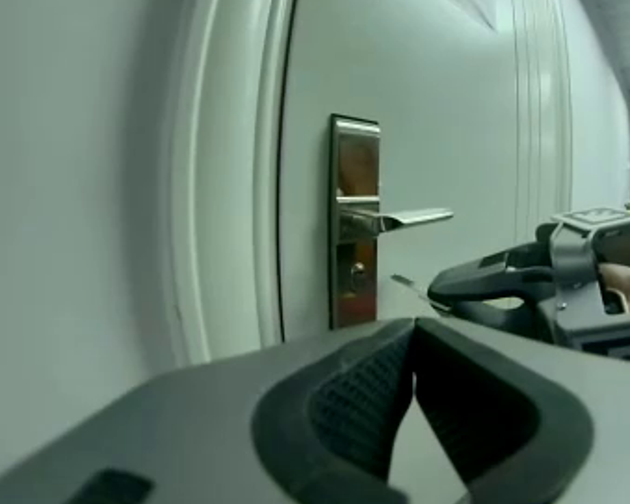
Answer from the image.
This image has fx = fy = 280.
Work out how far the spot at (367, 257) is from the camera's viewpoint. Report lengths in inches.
Approximately 14.7 in
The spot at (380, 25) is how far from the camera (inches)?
Approximately 12.1 in
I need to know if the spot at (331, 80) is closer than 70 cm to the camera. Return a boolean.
True
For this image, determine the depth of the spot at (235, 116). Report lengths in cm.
Approximately 26.8 cm
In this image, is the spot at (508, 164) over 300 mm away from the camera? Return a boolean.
True
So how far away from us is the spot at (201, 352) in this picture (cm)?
Approximately 29.9 cm
